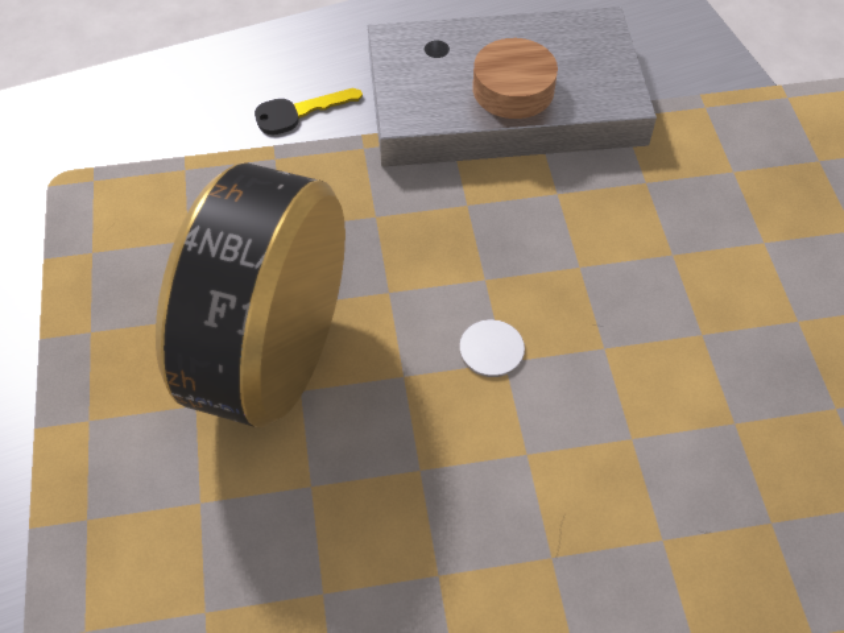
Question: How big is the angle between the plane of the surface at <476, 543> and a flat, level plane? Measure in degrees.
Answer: 0°

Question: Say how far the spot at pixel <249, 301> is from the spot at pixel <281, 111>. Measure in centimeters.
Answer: 17.1 centimeters

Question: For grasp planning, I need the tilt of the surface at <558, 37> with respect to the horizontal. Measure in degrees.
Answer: 0°

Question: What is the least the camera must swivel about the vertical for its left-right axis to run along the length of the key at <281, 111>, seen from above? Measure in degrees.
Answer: 21°

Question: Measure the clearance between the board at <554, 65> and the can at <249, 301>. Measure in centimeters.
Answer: 6.3 centimeters

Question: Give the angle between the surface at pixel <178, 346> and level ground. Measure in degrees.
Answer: 59°

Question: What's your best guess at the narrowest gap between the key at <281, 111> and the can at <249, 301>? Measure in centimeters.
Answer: 7.8 centimeters

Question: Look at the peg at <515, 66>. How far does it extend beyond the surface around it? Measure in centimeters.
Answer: 1.3 centimeters

